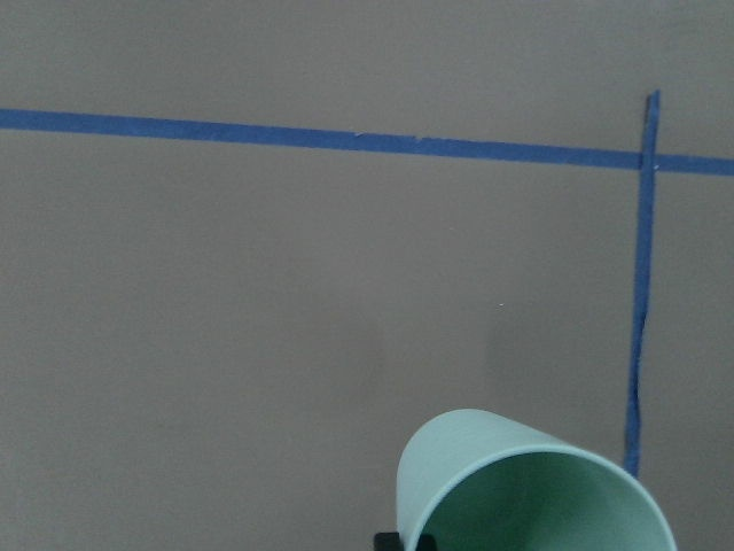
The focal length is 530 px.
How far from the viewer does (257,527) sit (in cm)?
28.0

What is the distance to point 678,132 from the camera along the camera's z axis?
0.989 feet

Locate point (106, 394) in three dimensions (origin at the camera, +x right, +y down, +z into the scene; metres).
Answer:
(-0.133, 0.060, 0.272)

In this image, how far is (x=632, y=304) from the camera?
30.0 centimetres

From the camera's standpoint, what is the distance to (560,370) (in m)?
0.296

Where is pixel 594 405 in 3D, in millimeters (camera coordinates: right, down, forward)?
(127, 72, 298)

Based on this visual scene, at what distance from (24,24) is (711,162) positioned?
376 millimetres

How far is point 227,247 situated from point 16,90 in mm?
130

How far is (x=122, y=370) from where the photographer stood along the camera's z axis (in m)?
0.272

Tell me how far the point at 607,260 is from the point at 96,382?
28.1 cm

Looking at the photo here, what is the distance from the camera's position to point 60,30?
0.267 metres

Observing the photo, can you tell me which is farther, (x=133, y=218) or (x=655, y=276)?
(x=655, y=276)

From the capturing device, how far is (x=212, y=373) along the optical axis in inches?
10.90

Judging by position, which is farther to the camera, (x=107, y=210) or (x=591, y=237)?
(x=591, y=237)

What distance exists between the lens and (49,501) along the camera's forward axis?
0.270 meters

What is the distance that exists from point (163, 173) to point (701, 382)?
0.319m

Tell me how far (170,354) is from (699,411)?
0.970ft

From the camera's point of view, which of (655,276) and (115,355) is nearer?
(115,355)

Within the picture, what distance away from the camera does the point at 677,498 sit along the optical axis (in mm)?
303

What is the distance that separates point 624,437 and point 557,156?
0.162m

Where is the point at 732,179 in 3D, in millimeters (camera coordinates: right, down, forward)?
(211, -57, 306)
